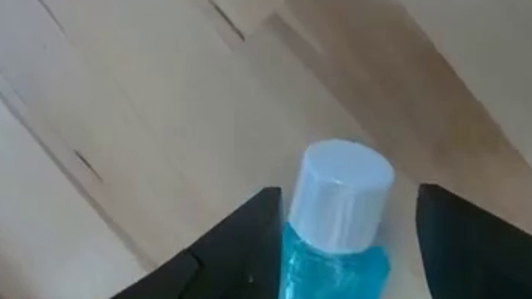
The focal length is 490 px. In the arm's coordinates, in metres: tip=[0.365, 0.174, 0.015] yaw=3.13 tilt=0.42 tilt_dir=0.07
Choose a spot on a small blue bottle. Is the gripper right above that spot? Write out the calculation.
Small blue bottle: pixel (325, 275)
Going straight down, the gripper lands at: (367, 179)
Gap right in the image ≈ -0.008 m
Gap up in the image ≈ -0.027 m
Image right, in the arm's axes = (cos(yaw), sin(yaw)) = (cos(3.13), sin(3.13)) = (-1.000, 0.012)
Image up, in the arm's axes = (-sin(yaw), cos(yaw)) = (-0.012, -1.000)
Move = gap right * image right + gap up * image up = -0.008 * (-1.000, 0.012) + (-0.027) * (-0.012, -1.000) = (0.008, 0.027) m
New position = tip + move = (0.365, 0.174) + (0.008, 0.027) = (0.373, 0.201) m
Distance to move = sqrt(0.008^2 + 0.027^2) = 0.028 m
Lined up (within 0.02 m)? 0.028 >= 0.02, so no
